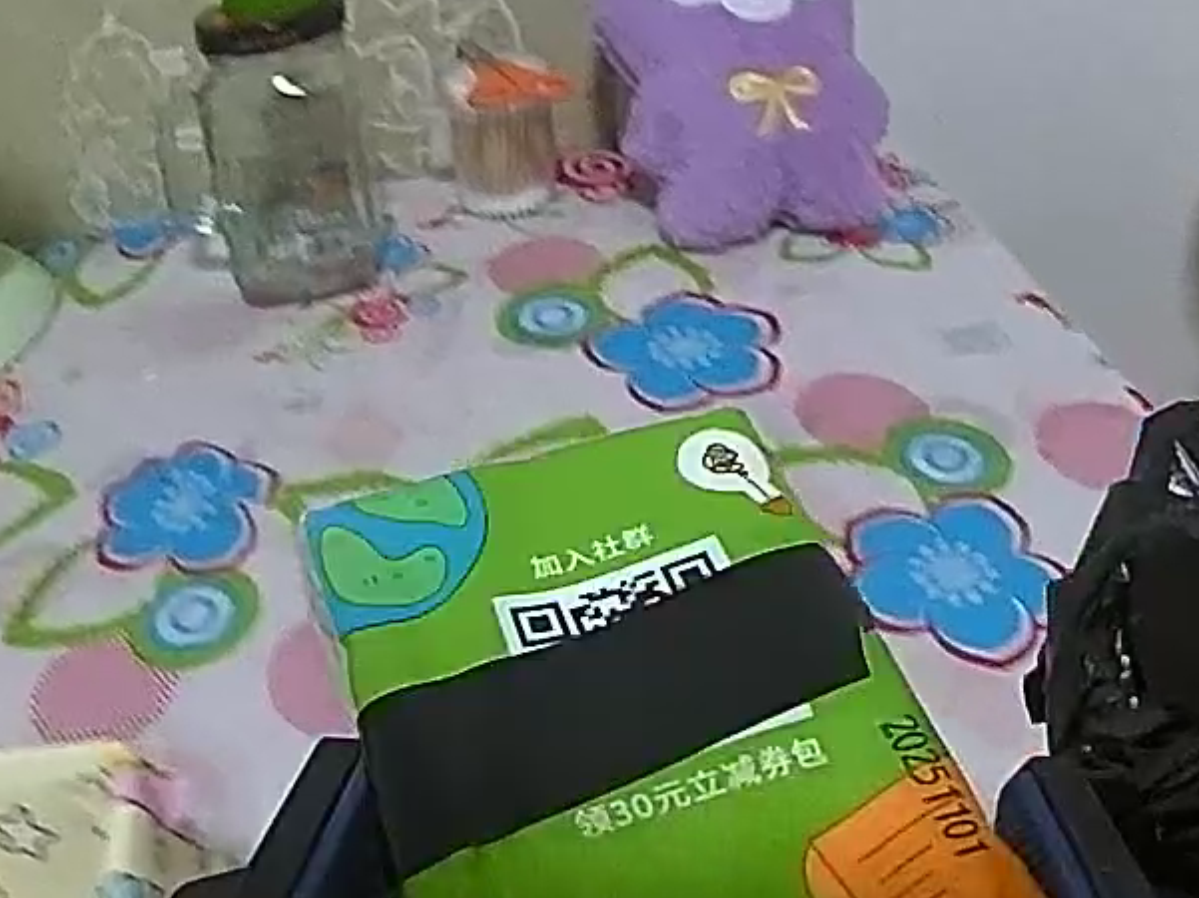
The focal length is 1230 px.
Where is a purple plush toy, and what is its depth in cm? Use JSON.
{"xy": [745, 50], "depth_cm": 58.1}
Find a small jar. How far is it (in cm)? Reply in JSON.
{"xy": [507, 132], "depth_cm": 61.7}
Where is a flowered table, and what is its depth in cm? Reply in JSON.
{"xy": [198, 493], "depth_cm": 45.4}
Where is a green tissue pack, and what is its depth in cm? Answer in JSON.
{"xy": [653, 769], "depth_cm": 10.4}
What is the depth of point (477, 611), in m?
0.117
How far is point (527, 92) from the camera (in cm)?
58.6
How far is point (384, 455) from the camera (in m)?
0.470
